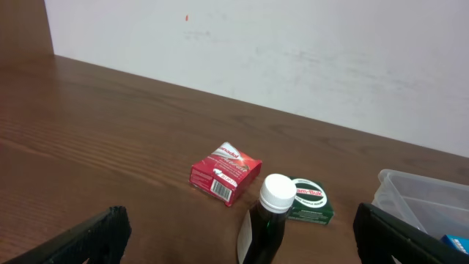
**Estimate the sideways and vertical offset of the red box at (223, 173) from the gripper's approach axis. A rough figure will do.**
The in-plane displacement from the gripper axis to the red box at (223, 173) amounts to 17 mm to the left and 117 mm down.

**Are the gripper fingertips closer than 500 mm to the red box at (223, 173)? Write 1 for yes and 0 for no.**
1

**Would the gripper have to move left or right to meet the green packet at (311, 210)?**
The answer is right.

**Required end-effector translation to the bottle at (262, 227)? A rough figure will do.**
The bottle at (262, 227) is 24 mm to the right, 99 mm down and 84 mm forward.

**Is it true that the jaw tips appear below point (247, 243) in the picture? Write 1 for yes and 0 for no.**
0.

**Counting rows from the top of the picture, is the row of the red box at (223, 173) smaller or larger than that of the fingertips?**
The row number is smaller for the red box at (223, 173).

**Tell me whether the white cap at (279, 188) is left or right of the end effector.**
Easy: right.

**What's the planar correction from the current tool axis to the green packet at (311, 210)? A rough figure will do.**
The alignment correction needed for the green packet at (311, 210) in the gripper frame is 100 mm to the right and 159 mm down.

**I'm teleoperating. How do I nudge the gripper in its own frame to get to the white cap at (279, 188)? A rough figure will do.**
The hand-frame displacement from the fingertips to the white cap at (279, 188) is 37 mm to the right, 60 mm down and 92 mm forward.

